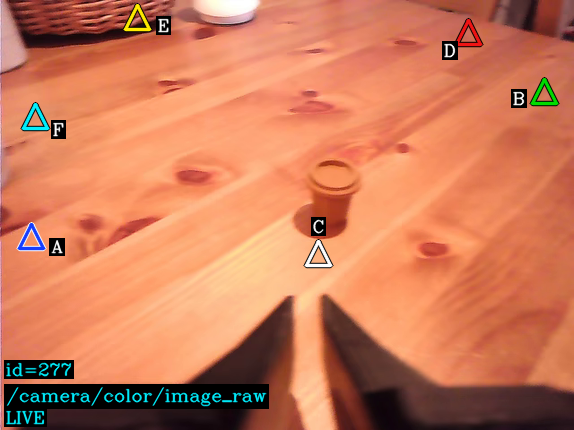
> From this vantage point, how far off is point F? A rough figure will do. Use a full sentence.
Looking through the camera, point F is about 31 cm away.
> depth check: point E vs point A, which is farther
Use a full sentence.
Measured from the camera, the farther of point E and point A is point E.
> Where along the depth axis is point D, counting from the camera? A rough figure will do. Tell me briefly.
The depth of point D is 48 cm.
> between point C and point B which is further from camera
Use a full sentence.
In this photo, of point C and point B, the more distant one is point B.
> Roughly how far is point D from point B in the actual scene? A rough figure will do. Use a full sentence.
The actual distance between point D and point B is close to 16 cm.
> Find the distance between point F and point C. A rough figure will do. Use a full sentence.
The 3D distance between point F and point C comes to 25 cm.
